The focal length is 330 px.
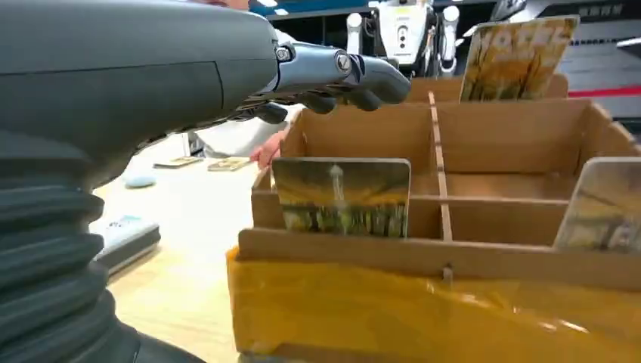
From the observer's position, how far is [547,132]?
0.226 m

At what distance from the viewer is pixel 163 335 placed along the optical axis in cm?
18.8

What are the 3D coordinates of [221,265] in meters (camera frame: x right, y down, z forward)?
(-0.078, 0.066, 0.264)

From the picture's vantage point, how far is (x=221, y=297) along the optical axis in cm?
22.2

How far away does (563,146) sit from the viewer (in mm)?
227

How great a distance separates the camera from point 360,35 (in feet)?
6.530

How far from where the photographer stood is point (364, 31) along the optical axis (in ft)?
6.543

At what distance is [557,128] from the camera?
224 millimetres

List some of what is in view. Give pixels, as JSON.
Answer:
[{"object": "card", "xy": [342, 197]}]

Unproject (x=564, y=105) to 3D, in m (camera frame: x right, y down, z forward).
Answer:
(0.163, -0.052, 0.217)

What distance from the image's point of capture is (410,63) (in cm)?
186.3
